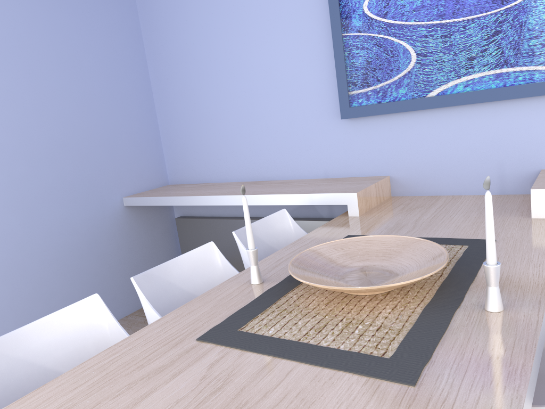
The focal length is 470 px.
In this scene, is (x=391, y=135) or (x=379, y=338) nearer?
(x=379, y=338)

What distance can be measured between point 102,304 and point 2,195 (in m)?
1.59

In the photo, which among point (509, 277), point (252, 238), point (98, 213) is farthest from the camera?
point (98, 213)

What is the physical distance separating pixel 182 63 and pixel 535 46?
224cm

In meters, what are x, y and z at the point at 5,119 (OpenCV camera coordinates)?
(-1.54, -0.49, 2.73)

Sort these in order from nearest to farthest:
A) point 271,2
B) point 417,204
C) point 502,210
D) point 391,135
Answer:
point 502,210
point 417,204
point 391,135
point 271,2

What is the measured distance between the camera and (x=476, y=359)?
1003 millimetres

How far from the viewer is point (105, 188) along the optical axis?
3.28 meters

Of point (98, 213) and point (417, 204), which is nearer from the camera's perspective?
point (417, 204)

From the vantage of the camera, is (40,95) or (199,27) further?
(199,27)

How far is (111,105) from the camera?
10.9ft

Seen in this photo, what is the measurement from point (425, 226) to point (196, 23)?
215 cm

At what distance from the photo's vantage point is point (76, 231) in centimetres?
309

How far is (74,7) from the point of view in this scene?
3.09 meters

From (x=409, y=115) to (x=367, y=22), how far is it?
543 millimetres

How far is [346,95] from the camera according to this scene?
2.68 meters

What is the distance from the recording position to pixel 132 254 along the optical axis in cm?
347

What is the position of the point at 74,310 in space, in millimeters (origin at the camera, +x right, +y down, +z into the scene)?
(-631, 338, 1503)

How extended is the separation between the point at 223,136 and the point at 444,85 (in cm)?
155

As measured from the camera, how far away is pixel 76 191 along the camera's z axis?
122 inches

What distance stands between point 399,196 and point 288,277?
1.30 metres

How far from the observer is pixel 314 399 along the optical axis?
942 mm

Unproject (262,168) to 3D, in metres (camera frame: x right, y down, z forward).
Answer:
(-0.07, -0.24, 3.22)
